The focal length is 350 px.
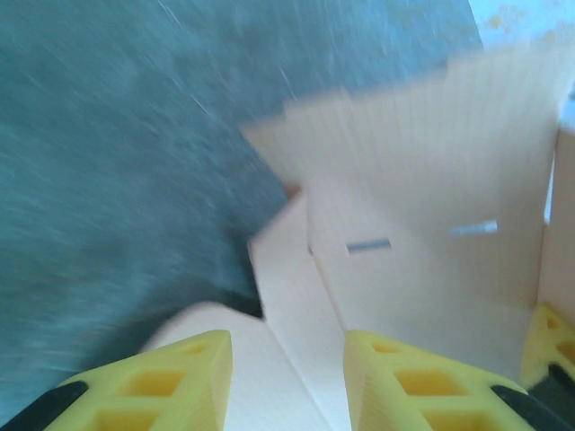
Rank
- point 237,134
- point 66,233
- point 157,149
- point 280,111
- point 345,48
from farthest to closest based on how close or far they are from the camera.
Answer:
1. point 345,48
2. point 280,111
3. point 237,134
4. point 157,149
5. point 66,233

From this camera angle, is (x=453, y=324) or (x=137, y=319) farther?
(x=453, y=324)

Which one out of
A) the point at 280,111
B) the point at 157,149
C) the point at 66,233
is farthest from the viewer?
the point at 280,111

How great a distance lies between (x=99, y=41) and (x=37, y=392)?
10.8 cm

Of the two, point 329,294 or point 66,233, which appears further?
point 329,294

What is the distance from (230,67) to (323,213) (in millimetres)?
77

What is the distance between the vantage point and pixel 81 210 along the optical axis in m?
0.11

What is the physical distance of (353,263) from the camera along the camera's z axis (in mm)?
180

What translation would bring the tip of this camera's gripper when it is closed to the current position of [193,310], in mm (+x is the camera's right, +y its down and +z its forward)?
(-37, 3, 49)

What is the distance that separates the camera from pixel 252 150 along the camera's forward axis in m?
0.17

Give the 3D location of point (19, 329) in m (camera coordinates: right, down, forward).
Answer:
(-0.073, 0.031, 0.097)

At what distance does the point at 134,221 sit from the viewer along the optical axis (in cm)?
12.2

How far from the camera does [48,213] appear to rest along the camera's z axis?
10.2 centimetres

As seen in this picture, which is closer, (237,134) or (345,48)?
(237,134)

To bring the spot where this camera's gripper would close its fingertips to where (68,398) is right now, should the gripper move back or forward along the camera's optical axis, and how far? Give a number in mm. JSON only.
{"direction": "back", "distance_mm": 34}

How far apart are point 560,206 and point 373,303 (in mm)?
97

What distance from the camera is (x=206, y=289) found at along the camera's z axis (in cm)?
14.7

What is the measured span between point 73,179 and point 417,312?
0.17 meters

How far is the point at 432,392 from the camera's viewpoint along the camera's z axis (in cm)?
7.1

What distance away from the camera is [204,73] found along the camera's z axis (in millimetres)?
144

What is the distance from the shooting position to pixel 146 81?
125 millimetres

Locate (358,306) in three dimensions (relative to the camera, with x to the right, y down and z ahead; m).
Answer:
(0.042, 0.050, 0.197)

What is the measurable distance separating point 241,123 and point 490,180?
0.355ft

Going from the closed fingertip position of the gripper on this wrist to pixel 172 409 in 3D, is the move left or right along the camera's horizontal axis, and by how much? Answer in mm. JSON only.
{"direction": "left", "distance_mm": 19}

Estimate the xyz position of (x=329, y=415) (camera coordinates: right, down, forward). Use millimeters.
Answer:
(29, 125, 220)

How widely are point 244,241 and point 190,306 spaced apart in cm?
3.8

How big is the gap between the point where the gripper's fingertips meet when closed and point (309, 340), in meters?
0.11
